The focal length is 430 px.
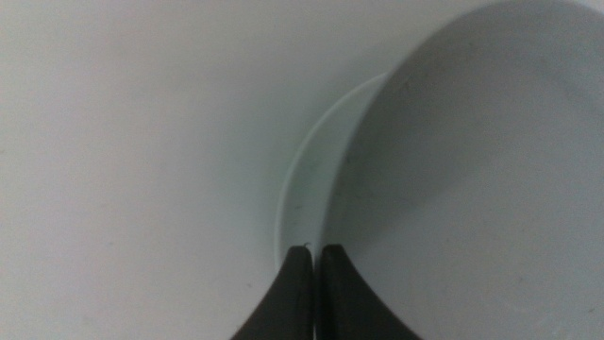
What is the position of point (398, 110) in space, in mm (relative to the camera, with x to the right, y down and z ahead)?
(34, -21, 152)

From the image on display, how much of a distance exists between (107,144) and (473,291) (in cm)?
17.5

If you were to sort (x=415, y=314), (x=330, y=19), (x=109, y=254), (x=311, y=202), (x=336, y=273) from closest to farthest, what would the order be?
(x=336, y=273), (x=415, y=314), (x=109, y=254), (x=311, y=202), (x=330, y=19)

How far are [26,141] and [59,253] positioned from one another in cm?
5.5

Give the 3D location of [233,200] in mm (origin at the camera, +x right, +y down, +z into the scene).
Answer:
(-35, 16, 219)

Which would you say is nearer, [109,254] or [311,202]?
[109,254]

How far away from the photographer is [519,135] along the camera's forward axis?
161mm

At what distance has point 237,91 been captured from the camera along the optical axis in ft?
0.748

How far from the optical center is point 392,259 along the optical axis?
0.151 metres

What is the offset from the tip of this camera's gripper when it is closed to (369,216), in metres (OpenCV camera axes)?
(0.020, -0.015, 0.030)

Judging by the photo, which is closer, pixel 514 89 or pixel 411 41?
pixel 514 89

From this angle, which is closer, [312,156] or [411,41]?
[312,156]

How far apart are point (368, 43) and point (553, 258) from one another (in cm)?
14.8

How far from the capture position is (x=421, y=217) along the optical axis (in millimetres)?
153

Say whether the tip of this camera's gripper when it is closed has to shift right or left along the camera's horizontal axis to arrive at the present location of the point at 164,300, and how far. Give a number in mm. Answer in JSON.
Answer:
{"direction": "left", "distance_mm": 69}

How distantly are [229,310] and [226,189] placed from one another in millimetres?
60

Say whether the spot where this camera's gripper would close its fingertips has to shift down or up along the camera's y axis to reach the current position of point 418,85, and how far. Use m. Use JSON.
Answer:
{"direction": "up", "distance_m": 0.061}

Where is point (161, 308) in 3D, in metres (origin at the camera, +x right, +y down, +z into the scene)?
(-0.066, 0.066, 0.204)

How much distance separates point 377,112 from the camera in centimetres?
15.1

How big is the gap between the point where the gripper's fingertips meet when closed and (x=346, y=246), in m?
0.031

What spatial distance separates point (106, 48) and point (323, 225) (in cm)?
14.9

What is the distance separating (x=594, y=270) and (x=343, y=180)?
0.357ft

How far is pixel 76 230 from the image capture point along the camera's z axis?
7.91 inches

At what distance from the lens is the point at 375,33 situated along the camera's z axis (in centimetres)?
25.2

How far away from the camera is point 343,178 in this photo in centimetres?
14.8

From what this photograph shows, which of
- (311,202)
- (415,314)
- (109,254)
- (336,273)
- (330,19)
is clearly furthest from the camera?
(330,19)

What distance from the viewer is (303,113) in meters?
0.234
